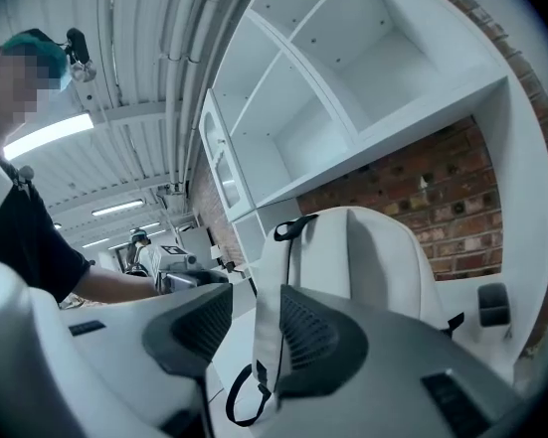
Which of these is closer to the viewer: point (207,110) or point (195,88)? -> Looks like point (207,110).
When you look at this picture and think about how far things are from the camera, which would you say is nearer, point (221,236) or point (172,224)? -> Point (221,236) sits closer.
Next: point (174,270) or point (143,170), which is closer to the camera? -> point (174,270)
distance point (221,236) and point (172,224) -> roughly 64.5 inches
If you measured straight from point (207,110) to point (297,211) with a ruler, what would you get? -> approx 27.2 inches
depth from camera for point (297,211) -> Maybe 27.0 inches.
